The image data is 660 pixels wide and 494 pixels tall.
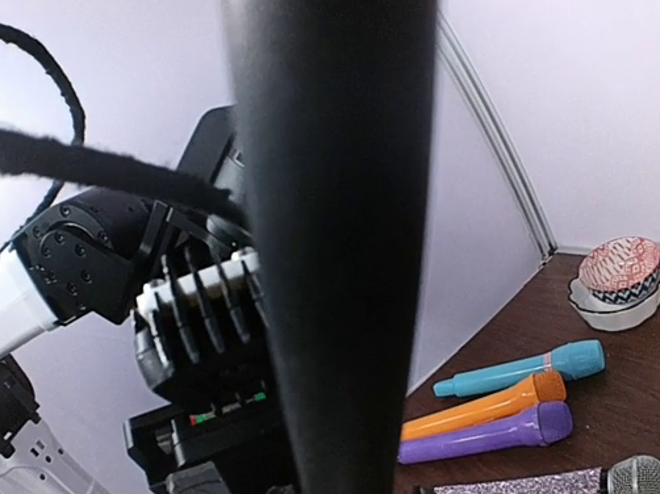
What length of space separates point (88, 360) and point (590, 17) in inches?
31.44

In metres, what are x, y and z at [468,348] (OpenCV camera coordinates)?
(0.212, 0.155, 0.650)

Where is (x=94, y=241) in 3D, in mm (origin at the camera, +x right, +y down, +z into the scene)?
(-112, -4, 193)

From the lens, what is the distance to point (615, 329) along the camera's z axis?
0.482 metres

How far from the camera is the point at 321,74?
24mm

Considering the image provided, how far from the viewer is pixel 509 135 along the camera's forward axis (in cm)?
71.3

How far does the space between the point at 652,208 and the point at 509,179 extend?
270 mm

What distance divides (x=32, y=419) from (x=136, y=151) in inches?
14.02

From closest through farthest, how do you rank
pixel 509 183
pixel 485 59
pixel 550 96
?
pixel 550 96
pixel 485 59
pixel 509 183

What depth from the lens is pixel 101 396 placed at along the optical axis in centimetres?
54.2

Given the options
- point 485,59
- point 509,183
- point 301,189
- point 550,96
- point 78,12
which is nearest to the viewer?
point 301,189

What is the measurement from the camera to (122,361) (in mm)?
552

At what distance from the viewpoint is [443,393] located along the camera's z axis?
571 millimetres

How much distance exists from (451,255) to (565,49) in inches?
14.63

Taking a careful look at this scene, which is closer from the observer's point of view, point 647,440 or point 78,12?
point 647,440

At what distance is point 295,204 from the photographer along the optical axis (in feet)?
0.090

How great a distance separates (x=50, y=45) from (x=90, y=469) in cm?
60.3

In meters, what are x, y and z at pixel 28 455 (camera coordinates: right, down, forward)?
(-0.266, 0.177, 0.298)

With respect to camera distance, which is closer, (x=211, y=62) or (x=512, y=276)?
(x=211, y=62)

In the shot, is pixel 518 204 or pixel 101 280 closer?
pixel 101 280

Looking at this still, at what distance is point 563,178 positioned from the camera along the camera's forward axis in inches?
26.03

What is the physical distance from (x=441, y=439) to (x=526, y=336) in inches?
8.37

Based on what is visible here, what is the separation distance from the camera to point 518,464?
0.414 metres
